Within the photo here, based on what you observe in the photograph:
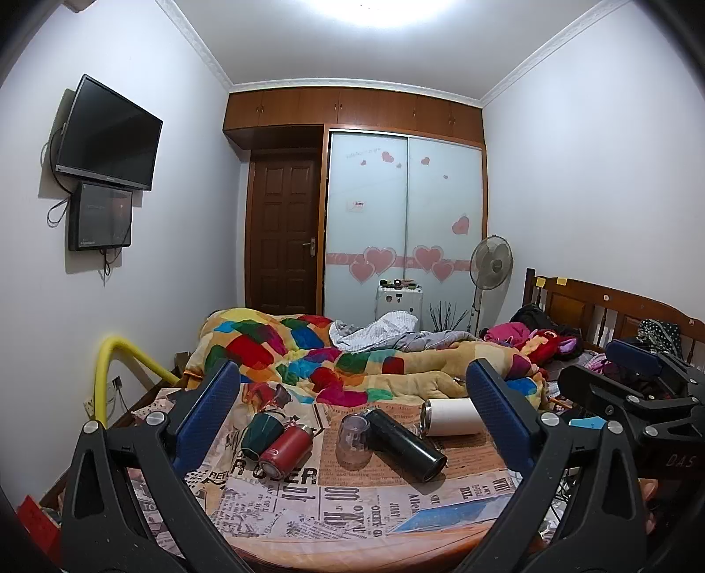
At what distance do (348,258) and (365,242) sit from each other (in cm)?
20.4

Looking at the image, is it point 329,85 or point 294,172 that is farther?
point 294,172

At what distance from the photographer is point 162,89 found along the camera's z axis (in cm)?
104.8

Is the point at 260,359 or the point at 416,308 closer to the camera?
the point at 260,359

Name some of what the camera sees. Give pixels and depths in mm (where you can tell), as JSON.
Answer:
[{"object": "fan", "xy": [491, 265], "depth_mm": 1880}, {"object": "red flask", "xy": [284, 450], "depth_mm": 411}, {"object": "clear cup", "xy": [353, 441]}, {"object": "colourful patchwork blanket", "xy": [335, 357], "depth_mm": 1060}, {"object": "white cup", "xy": [452, 417], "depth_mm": 482}, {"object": "yellow padded rail", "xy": [101, 374]}]

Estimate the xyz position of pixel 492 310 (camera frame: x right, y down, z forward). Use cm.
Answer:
(127.6, 24.4, 224.1)

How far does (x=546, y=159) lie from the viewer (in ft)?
4.50

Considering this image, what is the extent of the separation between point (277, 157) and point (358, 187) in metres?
1.22

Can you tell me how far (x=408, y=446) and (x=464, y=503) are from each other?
0.16 m

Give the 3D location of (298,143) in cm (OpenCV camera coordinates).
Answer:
(-59.6, -153.9, 265.2)

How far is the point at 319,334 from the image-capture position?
50.16 inches

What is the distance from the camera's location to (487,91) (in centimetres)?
189.7

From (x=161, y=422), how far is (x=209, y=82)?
2.62 m

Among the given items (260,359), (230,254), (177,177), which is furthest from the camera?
(230,254)

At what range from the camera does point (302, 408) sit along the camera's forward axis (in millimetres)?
707

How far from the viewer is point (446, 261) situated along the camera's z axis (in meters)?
2.41

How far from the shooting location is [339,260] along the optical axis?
239.4 cm

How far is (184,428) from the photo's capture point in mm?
66
